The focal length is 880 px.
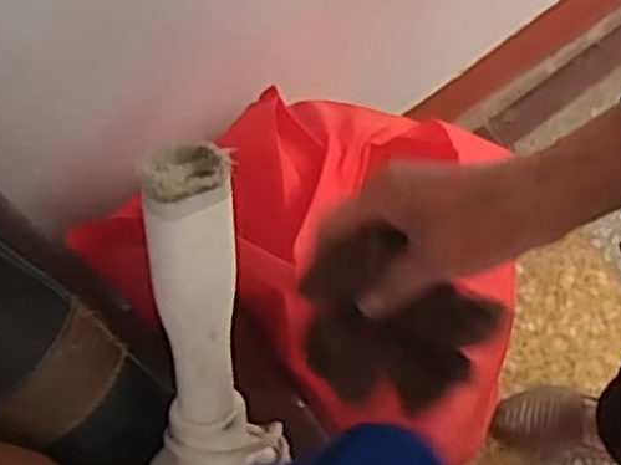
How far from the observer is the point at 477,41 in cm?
113.7

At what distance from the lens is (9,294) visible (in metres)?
0.45

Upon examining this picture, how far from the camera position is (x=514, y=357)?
1.32m

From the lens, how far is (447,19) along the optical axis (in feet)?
3.60

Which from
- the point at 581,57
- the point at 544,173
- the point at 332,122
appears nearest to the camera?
the point at 544,173

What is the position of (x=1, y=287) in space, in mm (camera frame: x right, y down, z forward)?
(-156, 28, 449)

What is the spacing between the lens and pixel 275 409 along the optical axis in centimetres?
66.7

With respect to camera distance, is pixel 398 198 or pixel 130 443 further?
pixel 130 443

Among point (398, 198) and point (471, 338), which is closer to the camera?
point (398, 198)

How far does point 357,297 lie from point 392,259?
29mm

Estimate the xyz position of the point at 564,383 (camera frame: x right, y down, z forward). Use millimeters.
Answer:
(383, 228, 1309)

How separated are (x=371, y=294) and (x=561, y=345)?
37.34 inches

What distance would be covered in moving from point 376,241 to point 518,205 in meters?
0.08

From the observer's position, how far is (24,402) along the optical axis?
51.4cm

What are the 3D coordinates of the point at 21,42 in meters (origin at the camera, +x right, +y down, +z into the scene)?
(-0.164, -0.108, 0.506)

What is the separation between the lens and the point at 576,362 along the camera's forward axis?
131.4 cm

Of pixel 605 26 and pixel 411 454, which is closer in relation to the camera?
pixel 411 454

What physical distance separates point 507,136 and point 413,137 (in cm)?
76.8

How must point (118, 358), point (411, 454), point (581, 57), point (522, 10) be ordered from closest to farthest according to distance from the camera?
point (411, 454)
point (118, 358)
point (522, 10)
point (581, 57)

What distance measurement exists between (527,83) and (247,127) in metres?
0.93

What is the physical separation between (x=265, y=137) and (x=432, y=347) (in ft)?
0.74

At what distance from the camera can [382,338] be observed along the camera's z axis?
45.4 cm

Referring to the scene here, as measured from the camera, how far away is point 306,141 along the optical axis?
0.63 metres
